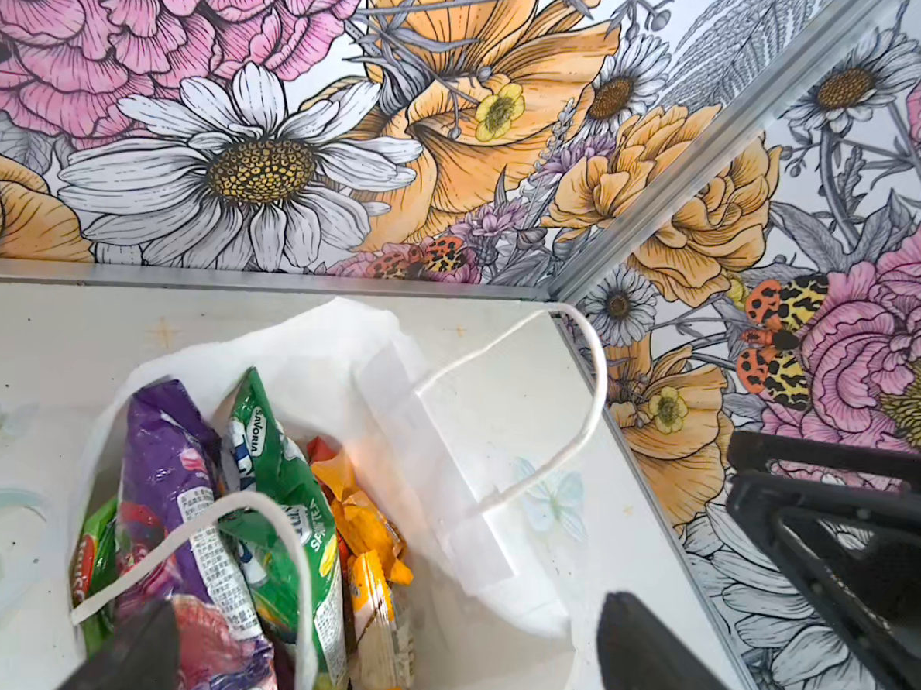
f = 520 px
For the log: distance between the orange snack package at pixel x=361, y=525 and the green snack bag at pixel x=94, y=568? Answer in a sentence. The segment joining the orange snack package at pixel x=361, y=525 and the green snack bag at pixel x=94, y=568 has a length of 4.9 inches.
